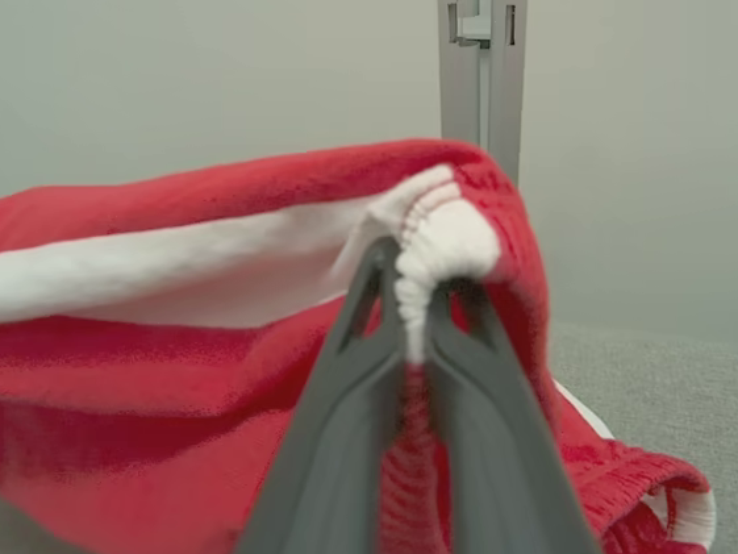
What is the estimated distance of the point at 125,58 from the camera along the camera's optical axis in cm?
70.6

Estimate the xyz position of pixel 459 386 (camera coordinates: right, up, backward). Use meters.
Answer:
(0.010, -0.012, -0.076)

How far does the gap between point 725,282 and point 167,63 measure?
608mm

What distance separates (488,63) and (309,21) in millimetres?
179

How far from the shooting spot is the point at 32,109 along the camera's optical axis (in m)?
0.79

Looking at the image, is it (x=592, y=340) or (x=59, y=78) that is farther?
(x=59, y=78)

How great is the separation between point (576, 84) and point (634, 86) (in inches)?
1.91

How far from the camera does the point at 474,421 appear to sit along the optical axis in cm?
7.2

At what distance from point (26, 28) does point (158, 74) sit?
18.0 centimetres

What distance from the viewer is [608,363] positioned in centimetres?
33.5

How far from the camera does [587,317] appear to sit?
67.1cm

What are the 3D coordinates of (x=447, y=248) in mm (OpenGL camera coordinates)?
(11, 4, -90)

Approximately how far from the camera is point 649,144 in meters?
0.56

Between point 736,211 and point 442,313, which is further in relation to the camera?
point 736,211

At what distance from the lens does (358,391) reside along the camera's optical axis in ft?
0.25

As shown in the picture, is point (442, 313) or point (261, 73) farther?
point (261, 73)

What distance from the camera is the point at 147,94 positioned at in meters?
0.72

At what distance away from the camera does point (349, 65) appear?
62.1 centimetres

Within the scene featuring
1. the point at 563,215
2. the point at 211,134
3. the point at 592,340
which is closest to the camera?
the point at 592,340

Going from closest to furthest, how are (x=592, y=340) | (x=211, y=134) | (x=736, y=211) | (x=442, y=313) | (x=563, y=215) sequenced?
(x=442, y=313), (x=592, y=340), (x=736, y=211), (x=563, y=215), (x=211, y=134)

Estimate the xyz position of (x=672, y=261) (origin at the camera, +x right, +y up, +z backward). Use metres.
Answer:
(0.288, 0.015, -0.609)
